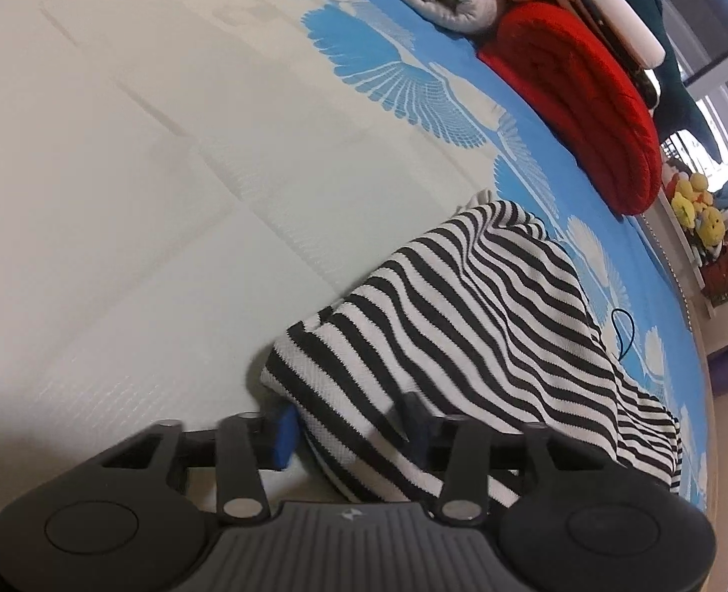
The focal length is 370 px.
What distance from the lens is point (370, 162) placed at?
274mm

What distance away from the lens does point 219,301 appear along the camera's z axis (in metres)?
0.17

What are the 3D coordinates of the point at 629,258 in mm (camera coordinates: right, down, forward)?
(620, -94, 706)

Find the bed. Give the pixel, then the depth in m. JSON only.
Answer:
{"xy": [113, 201], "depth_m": 0.152}

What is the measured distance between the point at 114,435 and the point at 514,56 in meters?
0.90

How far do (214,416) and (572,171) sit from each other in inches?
31.69

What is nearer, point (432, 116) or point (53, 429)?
point (53, 429)

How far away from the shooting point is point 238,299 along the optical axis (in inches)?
6.79

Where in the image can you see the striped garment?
(464, 326)

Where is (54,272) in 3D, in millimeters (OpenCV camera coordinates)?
(-138, -12, 123)

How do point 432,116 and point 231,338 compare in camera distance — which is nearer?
point 231,338

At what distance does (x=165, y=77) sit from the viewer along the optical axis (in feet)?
0.65

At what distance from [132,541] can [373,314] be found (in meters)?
0.14

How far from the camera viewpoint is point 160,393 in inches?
5.30

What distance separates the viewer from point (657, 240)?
1181 millimetres

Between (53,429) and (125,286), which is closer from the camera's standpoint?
(53,429)

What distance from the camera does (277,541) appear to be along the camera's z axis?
4.9 cm

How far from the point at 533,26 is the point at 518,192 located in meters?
0.48

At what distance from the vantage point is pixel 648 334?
0.58 meters
